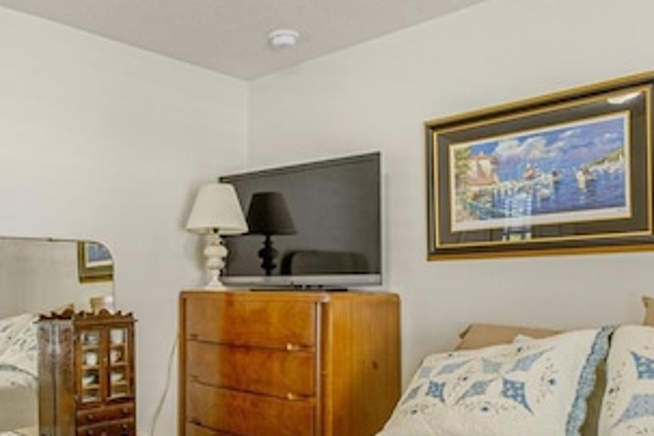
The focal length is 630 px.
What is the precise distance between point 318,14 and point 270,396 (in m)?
1.75

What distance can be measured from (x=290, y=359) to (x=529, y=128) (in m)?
1.38

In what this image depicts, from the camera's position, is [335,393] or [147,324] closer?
[335,393]

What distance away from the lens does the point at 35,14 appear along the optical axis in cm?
284

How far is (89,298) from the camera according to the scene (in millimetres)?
2872

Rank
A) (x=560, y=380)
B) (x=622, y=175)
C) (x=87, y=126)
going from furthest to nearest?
(x=87, y=126), (x=622, y=175), (x=560, y=380)

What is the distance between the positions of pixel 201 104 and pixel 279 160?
55cm

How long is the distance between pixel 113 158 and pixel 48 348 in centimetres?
102

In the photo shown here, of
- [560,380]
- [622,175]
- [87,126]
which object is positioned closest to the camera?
[560,380]

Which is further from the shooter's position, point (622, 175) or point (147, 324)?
point (147, 324)

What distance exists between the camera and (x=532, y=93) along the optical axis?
9.23 feet

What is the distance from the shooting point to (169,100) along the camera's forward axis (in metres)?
3.46

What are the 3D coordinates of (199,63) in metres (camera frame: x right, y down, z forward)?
(-0.73, -0.85, 3.58)

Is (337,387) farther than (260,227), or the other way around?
(260,227)

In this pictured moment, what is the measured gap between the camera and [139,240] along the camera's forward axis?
3.21 meters

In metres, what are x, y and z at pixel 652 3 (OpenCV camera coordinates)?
(1.15, -0.75, 2.57)

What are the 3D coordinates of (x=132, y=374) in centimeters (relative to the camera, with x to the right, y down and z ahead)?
(-90, 72, 276)

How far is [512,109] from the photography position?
2806 millimetres

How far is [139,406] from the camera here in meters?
3.10

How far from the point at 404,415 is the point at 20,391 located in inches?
66.3

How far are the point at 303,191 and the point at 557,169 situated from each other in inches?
46.2

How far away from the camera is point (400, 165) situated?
317 cm

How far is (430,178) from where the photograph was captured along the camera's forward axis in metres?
3.02
